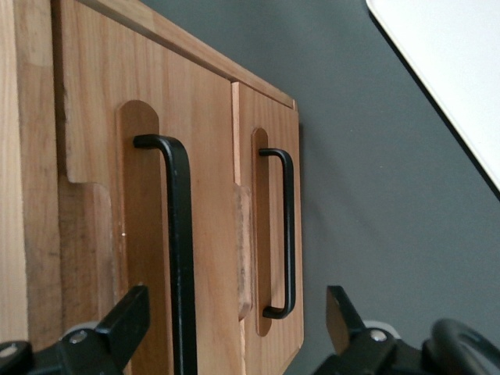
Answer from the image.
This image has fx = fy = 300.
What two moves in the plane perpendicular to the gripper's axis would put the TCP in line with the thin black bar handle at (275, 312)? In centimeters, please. 3.1 to the right, 9.0 down
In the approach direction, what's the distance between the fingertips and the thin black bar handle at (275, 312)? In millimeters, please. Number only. 135
